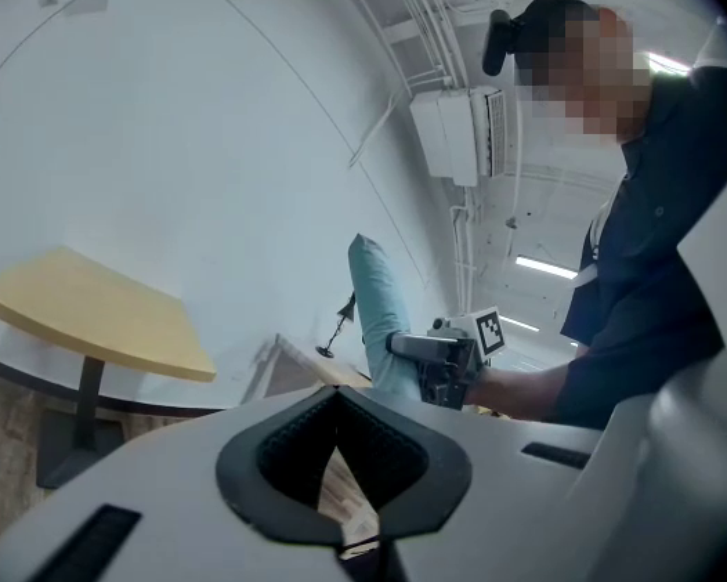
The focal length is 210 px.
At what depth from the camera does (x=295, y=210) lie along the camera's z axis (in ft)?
3.83

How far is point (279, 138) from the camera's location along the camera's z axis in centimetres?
92.3

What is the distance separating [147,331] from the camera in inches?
15.46

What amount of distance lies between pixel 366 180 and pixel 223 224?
47.26 inches

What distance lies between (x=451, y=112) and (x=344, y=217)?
1.28 meters

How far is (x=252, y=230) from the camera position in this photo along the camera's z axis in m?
0.99

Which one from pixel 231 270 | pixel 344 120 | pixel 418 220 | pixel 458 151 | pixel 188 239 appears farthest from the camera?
pixel 418 220

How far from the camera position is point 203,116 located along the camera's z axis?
58.7 centimetres

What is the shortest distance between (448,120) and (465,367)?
2.03 meters

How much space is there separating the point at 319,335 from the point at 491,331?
61.66 inches

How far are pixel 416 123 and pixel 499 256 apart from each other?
3.87 metres

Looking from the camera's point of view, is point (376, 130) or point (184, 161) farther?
point (376, 130)

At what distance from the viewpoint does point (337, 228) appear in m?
1.51

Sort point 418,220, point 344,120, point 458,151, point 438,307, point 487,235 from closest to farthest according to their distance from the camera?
point 344,120 < point 458,151 < point 418,220 < point 487,235 < point 438,307

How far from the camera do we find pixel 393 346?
0.24 m

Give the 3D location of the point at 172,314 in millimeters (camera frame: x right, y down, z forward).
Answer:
(-710, 99, 590)

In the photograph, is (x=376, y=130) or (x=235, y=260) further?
(x=376, y=130)

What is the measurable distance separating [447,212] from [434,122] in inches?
77.10

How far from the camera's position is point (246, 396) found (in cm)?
127.1

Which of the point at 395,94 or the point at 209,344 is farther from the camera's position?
the point at 395,94

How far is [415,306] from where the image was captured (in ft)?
11.34

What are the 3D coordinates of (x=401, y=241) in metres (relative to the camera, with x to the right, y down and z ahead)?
(0.448, -0.575, 2.388)

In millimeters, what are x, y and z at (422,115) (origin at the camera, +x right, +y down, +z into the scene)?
(562, -1520, 1480)
